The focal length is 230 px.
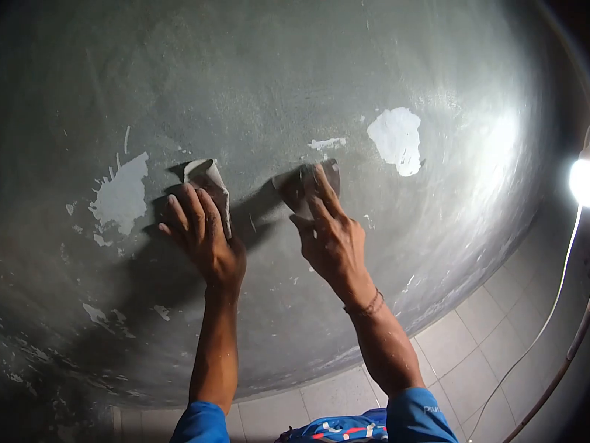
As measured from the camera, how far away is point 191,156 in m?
0.245

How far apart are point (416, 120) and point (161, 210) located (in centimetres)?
41.8

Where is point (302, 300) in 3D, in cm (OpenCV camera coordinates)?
(2.0, 17.9, 49.6)

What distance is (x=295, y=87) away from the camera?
0.240 metres

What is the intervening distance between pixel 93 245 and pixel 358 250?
0.397m

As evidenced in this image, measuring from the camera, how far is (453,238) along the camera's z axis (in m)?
0.614

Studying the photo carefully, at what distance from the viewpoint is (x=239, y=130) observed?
24.9cm

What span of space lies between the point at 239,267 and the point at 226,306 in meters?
0.061

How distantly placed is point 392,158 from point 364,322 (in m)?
0.258

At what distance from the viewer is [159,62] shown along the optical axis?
0.546 ft

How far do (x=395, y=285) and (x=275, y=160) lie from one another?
546 millimetres

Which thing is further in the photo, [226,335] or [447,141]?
[447,141]

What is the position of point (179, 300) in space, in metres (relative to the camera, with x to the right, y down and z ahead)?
(-0.223, 0.155, 0.383)

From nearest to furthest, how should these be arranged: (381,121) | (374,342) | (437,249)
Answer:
(374,342), (381,121), (437,249)

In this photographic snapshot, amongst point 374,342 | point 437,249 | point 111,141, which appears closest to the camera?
point 111,141

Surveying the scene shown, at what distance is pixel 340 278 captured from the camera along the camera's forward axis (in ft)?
0.879

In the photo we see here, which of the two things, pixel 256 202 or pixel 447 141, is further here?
pixel 447 141

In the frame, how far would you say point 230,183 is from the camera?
28.6cm

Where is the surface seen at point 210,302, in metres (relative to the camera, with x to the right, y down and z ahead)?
(-0.122, 0.118, 0.302)

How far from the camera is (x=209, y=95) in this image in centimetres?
21.3

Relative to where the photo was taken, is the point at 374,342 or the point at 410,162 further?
the point at 410,162

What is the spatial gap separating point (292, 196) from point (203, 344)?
0.857ft

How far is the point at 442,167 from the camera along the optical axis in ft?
1.323
